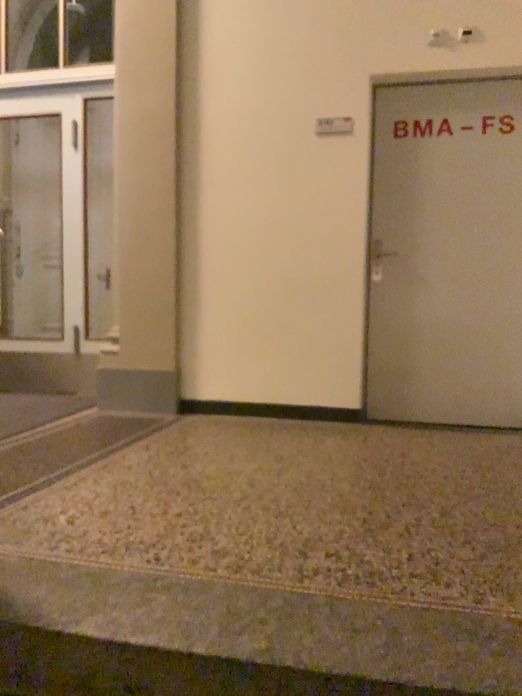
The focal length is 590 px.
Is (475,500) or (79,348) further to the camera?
(79,348)

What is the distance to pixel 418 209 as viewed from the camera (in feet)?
11.3

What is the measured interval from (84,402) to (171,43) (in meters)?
2.36

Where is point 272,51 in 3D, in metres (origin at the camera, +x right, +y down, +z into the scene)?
(0.07, -1.72, 3.49)

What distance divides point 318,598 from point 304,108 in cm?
287

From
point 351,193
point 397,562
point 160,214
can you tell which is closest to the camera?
point 397,562

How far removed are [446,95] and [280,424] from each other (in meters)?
2.14

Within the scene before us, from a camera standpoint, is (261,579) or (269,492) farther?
(269,492)

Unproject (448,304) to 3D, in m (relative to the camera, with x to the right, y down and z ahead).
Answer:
(1.11, -0.21, 3.45)

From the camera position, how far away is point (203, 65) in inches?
141

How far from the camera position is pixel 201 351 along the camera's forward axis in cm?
369

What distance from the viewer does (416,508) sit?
201cm

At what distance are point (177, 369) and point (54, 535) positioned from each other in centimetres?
207

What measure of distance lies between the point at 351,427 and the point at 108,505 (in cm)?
172

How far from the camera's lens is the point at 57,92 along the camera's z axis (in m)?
4.31

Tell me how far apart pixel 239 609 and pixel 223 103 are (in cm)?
305

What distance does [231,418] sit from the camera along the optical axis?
350 cm

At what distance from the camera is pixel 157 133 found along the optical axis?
11.9ft

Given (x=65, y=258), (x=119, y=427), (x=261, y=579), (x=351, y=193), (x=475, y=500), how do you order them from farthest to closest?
(x=65, y=258), (x=351, y=193), (x=119, y=427), (x=475, y=500), (x=261, y=579)

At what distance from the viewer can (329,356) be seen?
3514mm

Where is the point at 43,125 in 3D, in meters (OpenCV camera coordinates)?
(-1.60, -1.59, 4.33)

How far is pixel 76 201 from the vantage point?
14.3 ft

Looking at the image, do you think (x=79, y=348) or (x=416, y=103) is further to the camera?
(x=79, y=348)
